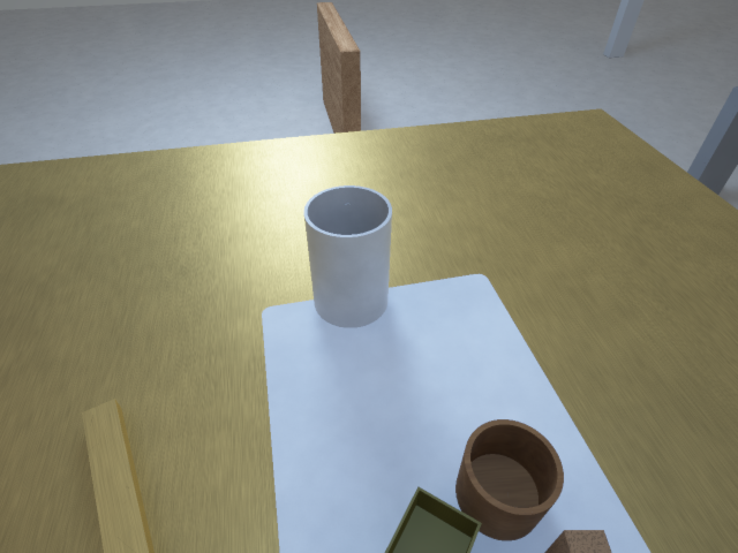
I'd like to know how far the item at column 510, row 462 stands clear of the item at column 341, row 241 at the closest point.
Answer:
6.1 inches
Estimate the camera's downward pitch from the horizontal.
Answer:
44 degrees
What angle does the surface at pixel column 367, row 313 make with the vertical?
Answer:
0 degrees
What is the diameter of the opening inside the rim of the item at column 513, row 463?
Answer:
2.2 inches
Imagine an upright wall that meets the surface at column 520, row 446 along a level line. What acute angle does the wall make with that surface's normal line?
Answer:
89 degrees
